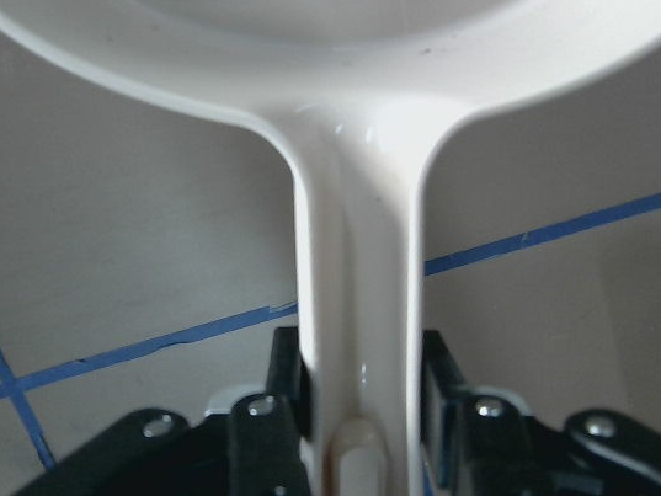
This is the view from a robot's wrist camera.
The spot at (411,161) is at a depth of 148 millimeters.
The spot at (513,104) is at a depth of 155 millimeters.
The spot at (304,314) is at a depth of 145 millimeters.
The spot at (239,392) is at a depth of 352 millimeters.
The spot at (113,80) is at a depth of 148 millimeters.
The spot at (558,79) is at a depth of 156 millimeters.
